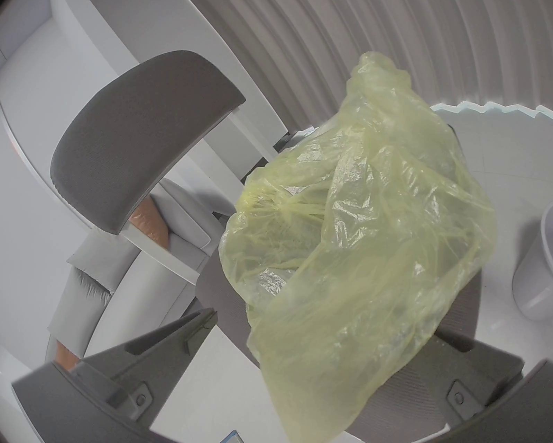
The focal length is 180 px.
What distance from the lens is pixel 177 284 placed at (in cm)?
78.9

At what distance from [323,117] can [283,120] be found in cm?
51.9

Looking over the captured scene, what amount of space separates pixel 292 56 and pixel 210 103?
146.4 centimetres

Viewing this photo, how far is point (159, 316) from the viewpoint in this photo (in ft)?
2.424

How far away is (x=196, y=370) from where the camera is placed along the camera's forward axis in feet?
2.265

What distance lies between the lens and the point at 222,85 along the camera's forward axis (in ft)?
1.042

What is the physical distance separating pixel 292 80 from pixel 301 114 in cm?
36.6

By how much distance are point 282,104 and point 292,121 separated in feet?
0.693

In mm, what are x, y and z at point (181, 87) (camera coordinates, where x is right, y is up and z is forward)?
(-183, 248, 268)

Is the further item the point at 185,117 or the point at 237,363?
the point at 237,363

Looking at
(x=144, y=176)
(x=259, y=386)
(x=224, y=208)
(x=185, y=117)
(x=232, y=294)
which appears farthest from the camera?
(x=224, y=208)

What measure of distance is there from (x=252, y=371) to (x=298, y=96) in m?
2.007

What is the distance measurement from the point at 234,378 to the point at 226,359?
9.6cm

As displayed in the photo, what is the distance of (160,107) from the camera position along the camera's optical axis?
250mm

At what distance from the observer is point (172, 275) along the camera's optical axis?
2.510 feet

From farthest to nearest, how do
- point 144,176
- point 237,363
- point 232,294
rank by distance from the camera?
point 237,363
point 144,176
point 232,294

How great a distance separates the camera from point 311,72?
121.3 cm

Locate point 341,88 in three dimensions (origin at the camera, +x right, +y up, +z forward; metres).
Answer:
(0.509, 1.088, 1.191)

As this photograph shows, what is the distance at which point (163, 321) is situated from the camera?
0.754 m

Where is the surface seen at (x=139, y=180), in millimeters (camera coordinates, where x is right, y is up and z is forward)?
(-216, 64, 242)

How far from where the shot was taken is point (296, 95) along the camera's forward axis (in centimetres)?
149.2

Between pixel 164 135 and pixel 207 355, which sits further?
pixel 207 355

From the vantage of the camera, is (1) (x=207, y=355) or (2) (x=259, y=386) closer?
(2) (x=259, y=386)
